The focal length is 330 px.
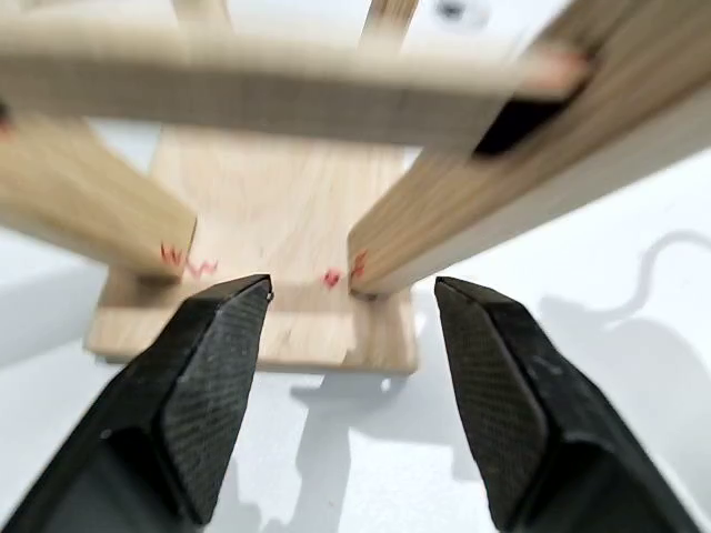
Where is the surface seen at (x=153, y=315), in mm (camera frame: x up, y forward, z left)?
(-18, 154, 92)

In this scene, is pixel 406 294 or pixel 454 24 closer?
pixel 406 294

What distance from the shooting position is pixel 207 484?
0.208 feet

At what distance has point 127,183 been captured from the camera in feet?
0.42

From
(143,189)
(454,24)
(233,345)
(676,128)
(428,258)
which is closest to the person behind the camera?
(676,128)

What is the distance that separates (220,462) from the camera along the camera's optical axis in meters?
0.07

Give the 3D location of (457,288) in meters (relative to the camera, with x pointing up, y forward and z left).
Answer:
(-0.003, 0.083, -0.025)

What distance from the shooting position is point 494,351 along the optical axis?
0.06 m

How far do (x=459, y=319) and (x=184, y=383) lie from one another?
0.06 metres

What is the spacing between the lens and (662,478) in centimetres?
5.1

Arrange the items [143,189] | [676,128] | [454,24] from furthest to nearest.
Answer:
[454,24] > [143,189] > [676,128]

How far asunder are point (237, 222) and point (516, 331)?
0.15 metres

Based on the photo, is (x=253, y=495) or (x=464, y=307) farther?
(x=253, y=495)

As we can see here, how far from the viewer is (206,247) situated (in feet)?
0.56

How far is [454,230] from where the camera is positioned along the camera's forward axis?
8.7 cm

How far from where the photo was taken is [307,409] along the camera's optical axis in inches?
6.14

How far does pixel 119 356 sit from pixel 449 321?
0.14 meters

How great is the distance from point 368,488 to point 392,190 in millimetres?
127

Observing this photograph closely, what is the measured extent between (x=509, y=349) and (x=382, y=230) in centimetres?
8.9

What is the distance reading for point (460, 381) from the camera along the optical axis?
8.1 cm

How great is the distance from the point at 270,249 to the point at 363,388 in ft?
0.28

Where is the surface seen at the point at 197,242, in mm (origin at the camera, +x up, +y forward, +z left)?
(17, 172, 80)

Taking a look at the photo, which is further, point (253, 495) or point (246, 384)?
point (253, 495)
